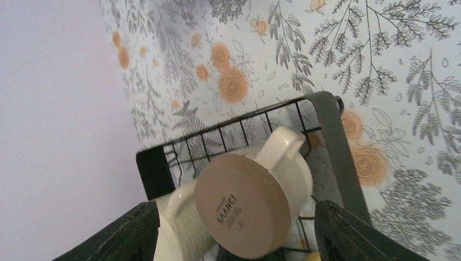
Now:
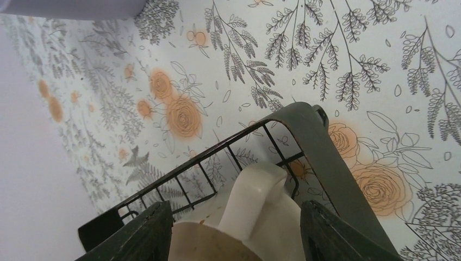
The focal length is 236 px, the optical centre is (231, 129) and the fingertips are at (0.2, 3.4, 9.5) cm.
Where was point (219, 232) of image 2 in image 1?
[254, 162]
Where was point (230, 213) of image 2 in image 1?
[264, 152]
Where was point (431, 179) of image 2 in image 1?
[406, 164]
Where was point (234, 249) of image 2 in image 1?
[262, 173]
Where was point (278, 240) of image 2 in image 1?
[291, 178]
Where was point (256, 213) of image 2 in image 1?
[281, 155]
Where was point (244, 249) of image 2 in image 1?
[269, 174]
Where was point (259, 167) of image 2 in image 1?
[289, 128]
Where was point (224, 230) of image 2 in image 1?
[258, 161]
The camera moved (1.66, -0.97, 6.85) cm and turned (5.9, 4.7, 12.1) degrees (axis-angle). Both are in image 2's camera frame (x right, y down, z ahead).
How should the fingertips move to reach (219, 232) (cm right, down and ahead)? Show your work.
In image 1: (254, 162)
Lens distortion: small
With the camera's turn undone = (254, 162) rotated by (-5.9, -4.7, -12.1) degrees = (244, 183)
Parallax in y = 183 − 232 = -49 px
Pixels from centre = 183 − 129 = 54 px
Depth = (focal length × move down − pixels from centre × move ahead) / parallax = (236 × (-0.97) − 54 × 6.85) / (-49) = (-228.92 − 369.9) / (-49) = -598.82 / (-49) = 12.2 cm
Right of the camera = (x − centre x) × depth / focal length = (219 − 231) × 12.2 / 236 = -0.6 cm
Down from the camera = (y − centre y) × depth / focal length = (232 − 129) × 12.2 / 236 = 5.3 cm
From the fingertips = (right, down, depth) − fingertips = (-0.6, 5.3, 12.2) − (0.2, 3.4, 9.5) = (-0.8, 1.9, 2.7) cm
Is that point where the fingertips would close? no
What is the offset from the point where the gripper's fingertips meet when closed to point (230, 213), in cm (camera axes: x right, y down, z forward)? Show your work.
In image 1: (264, 152)
Lens distortion: small
With the camera's turn undone = (264, 152) rotated by (-5.9, -4.7, -12.1) degrees = (252, 171)
Parallax in y = 171 − 213 = -42 px
Pixels from centre = 171 − 129 = 42 px
Depth = (focal length × move down − pixels from centre × move ahead) / parallax = (236 × (-0.97) − 42 × 6.85) / (-42) = (-228.92 − 287.7) / (-42) = -516.62 / (-42) = 12.3 cm
Right of the camera = (x − centre x) × depth / focal length = (230 − 231) × 12.3 / 236 = -0.1 cm
Down from the camera = (y − centre y) × depth / focal length = (213 − 129) × 12.3 / 236 = 4.4 cm
From the fingertips = (right, down, depth) − fingertips = (-0.1, 4.4, 12.3) − (0.2, 3.4, 9.5) = (-0.3, 1.0, 2.8) cm
Is that point where the fingertips would close? no
